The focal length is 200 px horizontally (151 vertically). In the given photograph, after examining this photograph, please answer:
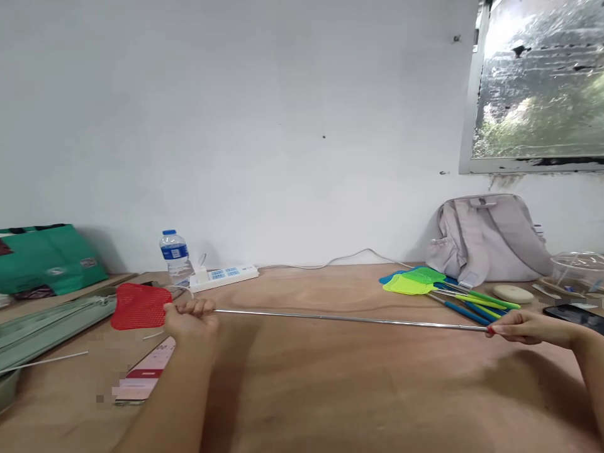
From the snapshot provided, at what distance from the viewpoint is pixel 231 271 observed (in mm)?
731

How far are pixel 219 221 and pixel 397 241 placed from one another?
0.662m

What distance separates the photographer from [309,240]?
0.747m

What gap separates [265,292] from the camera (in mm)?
591

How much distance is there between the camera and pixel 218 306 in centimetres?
55.2

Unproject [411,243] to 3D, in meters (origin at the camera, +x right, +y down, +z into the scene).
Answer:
(0.418, 0.086, 0.706)

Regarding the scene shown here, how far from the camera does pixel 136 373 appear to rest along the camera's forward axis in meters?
0.360

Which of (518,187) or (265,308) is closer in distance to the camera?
(265,308)

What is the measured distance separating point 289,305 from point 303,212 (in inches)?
15.46

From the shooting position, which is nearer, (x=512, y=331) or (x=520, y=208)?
(x=512, y=331)

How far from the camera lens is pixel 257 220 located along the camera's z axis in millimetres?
748

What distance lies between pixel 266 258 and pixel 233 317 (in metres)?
0.310

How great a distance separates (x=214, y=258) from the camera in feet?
2.715

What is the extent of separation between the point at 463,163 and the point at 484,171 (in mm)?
117

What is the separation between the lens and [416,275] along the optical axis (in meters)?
0.566

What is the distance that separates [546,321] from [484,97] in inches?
34.92

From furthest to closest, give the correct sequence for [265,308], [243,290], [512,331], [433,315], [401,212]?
[401,212] > [243,290] > [265,308] > [433,315] > [512,331]

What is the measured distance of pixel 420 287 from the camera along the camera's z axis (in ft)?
1.664

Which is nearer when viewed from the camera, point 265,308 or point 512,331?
point 512,331

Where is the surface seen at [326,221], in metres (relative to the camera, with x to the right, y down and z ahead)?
(0.092, -0.024, 0.720)

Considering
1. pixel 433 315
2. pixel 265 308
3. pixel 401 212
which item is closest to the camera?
pixel 433 315

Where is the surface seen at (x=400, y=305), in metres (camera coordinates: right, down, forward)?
(0.241, 0.257, 0.457)

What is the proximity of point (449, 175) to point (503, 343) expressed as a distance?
0.639m
